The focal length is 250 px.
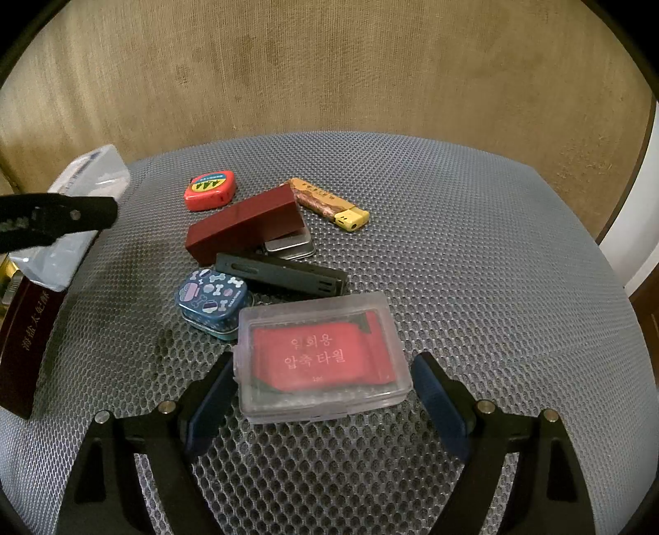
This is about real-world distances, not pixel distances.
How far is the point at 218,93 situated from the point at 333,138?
6.88 inches

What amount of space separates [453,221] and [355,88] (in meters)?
0.22

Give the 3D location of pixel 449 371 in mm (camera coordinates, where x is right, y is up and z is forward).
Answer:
(70, -53, 128)

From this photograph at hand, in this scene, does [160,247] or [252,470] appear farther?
[160,247]

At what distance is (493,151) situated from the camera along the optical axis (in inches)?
12.60

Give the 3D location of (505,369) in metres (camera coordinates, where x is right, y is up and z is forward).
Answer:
(0.113, -0.057, 0.125)

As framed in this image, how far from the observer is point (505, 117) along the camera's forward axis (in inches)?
10.42

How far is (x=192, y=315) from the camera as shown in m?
0.12

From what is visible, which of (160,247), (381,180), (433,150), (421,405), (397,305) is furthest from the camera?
(433,150)

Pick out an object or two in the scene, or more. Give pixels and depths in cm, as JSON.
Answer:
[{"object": "red card", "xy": [319, 356], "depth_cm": 10.0}]

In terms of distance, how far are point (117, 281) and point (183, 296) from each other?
0.10 meters

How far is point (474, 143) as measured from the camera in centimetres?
31.4

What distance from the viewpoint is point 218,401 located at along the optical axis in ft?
0.27

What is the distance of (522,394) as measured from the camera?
0.11 meters

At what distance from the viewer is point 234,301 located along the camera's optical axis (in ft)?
0.39

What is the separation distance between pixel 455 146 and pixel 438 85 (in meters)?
0.10

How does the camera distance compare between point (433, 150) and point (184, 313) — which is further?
point (433, 150)

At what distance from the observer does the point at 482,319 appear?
5.74 inches
